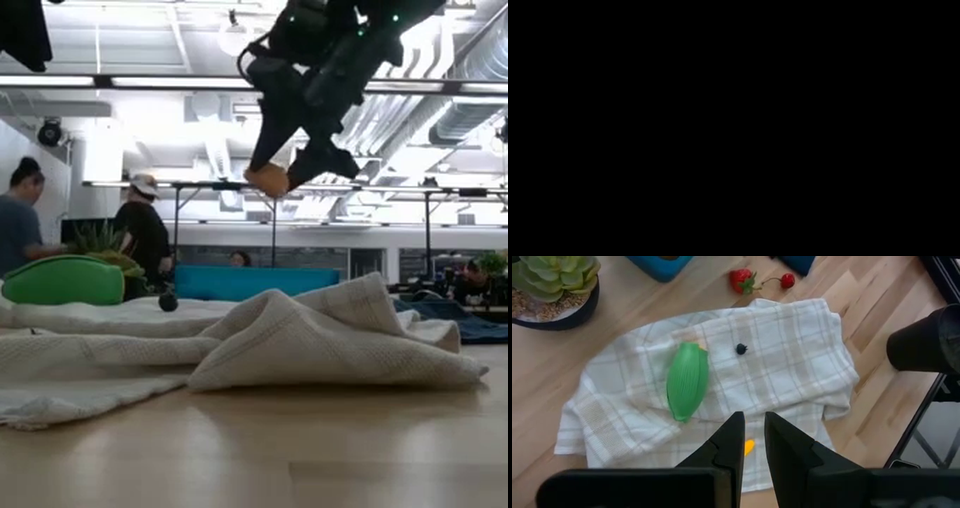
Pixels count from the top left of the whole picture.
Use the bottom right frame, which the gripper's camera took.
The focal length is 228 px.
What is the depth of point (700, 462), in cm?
6.0
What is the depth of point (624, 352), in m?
0.27
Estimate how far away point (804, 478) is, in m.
0.06
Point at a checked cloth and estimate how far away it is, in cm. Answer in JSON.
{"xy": [792, 368], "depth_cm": 35.1}
